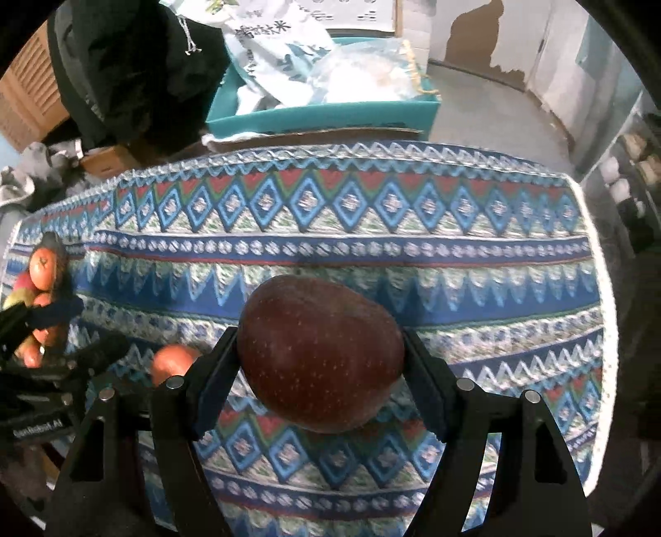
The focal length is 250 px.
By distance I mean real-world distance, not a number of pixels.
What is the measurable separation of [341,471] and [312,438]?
0.04m

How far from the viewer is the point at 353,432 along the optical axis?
6.18 inches

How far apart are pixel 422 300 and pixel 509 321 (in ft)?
0.28

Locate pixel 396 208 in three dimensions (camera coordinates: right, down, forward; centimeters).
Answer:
(6.6, -5.1, 21.0)

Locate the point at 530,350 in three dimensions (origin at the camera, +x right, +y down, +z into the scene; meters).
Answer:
(0.181, 0.071, 0.155)

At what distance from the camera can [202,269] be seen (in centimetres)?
21.1

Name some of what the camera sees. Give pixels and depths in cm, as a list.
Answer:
- patterned worktop (331, 256): 20.6 cm
- dark red apple (320, 355): 8.5 cm

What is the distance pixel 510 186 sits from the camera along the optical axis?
0.20 meters

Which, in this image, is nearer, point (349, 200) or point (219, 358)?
point (219, 358)

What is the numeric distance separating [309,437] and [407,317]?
0.12 metres

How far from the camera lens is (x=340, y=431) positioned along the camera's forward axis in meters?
0.09

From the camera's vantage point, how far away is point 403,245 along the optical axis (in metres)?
0.20

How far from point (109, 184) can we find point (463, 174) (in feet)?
1.46

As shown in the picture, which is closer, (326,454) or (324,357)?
(324,357)

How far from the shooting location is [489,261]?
0.19 metres

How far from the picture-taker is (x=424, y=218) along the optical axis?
206 mm

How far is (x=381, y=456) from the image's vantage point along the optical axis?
0.477 feet
